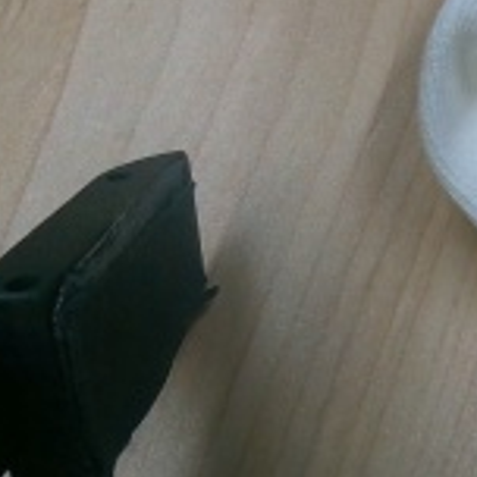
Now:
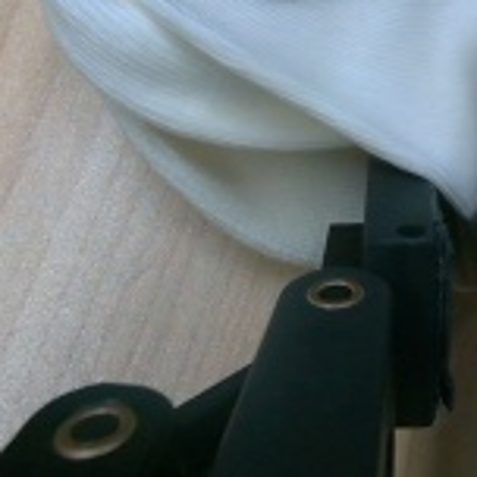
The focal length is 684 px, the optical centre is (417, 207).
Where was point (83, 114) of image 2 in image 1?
[340, 68]
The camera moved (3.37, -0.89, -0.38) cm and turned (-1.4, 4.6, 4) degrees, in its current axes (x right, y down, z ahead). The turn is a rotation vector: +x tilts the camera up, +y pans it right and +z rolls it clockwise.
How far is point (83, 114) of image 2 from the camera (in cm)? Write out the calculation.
Match in image 1: (340, 68)
Lens distortion: small
Corrected for the turn = (340, 68) rotated by (1.4, -4.6, -4) degrees = (273, 56)
Parallax in x = 273 - 83 = 190 px
Pixels from centre = 273 - 417 = -144 px
Depth = (focal length * move right - pixels from centre * move ahead) / parallax = (684 * 3.37 - (-144) * (-0.38)) / 190 = (2305.08 - 54.72) / 190 = 2250.36 / 190 = 11.8 cm
